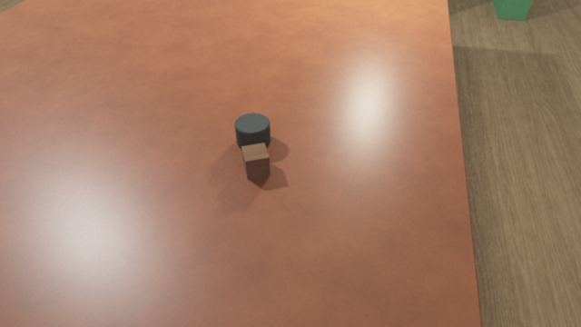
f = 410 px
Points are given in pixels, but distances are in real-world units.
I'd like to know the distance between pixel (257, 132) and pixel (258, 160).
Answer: approximately 5.1 cm
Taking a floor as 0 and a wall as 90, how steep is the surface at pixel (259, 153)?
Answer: approximately 0 deg
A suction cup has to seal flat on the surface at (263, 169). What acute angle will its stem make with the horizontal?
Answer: approximately 0 deg
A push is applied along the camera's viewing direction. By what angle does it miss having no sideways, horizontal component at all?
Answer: approximately 48 deg
